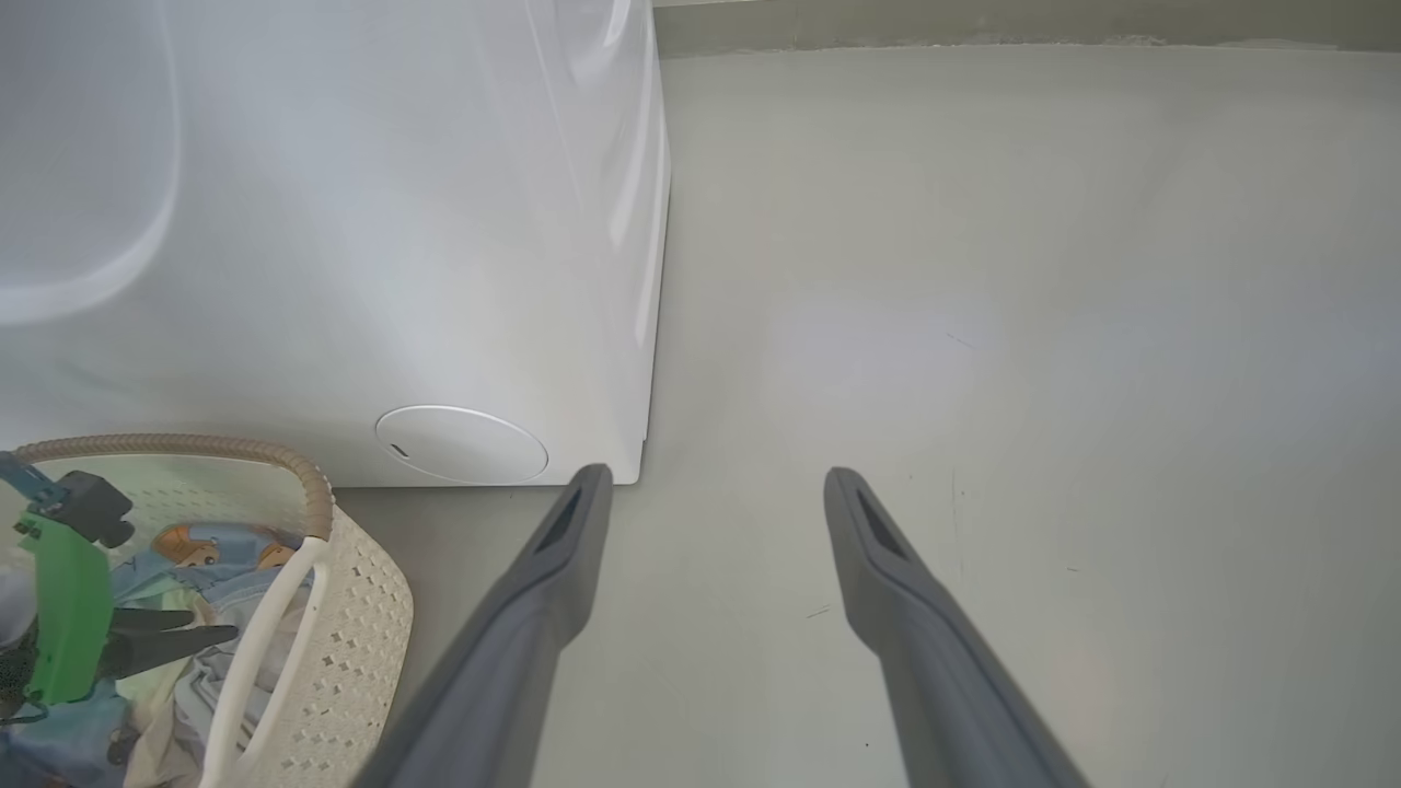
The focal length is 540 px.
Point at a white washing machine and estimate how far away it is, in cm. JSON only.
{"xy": [383, 219], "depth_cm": 19.8}
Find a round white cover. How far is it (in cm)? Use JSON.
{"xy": [461, 444], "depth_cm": 33.8}
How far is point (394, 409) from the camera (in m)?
0.306
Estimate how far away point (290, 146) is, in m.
0.173
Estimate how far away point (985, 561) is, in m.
0.349
